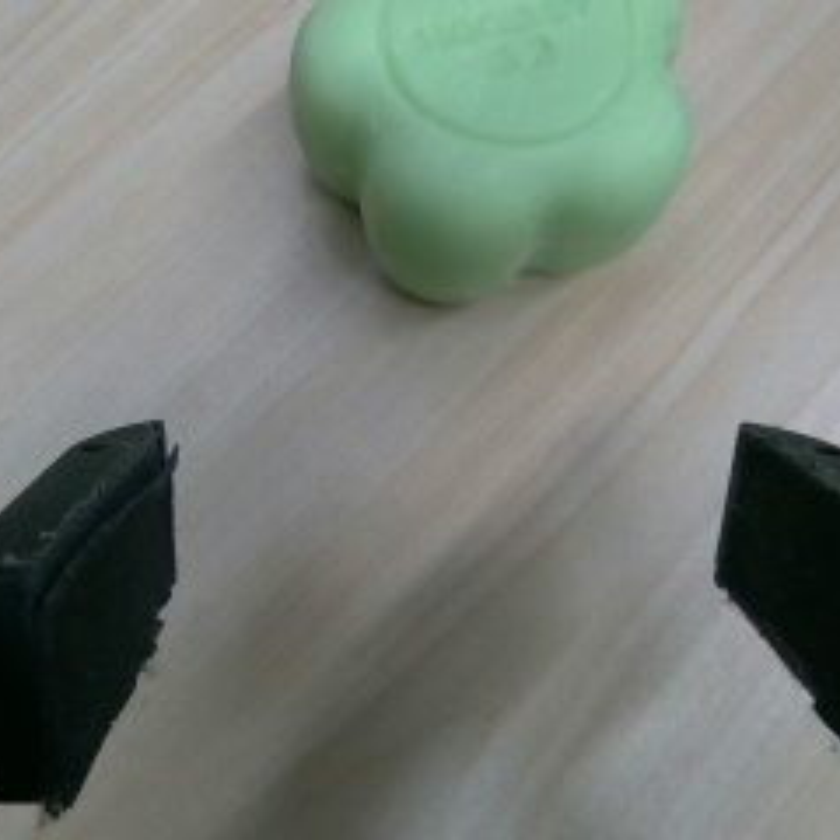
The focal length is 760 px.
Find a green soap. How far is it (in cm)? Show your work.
Location: (491, 124)
Edge pixels: (306, 152), (687, 152)
Apparent size = 687 − 306 = 381 px
Physical size ≈ 6.0 cm
Distance from the camera = focal length × physical size / apparent size = 760 × 6.0 / 381 = 12.0 cm
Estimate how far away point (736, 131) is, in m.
0.150
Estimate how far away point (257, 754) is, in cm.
12.3
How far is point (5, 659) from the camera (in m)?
0.065
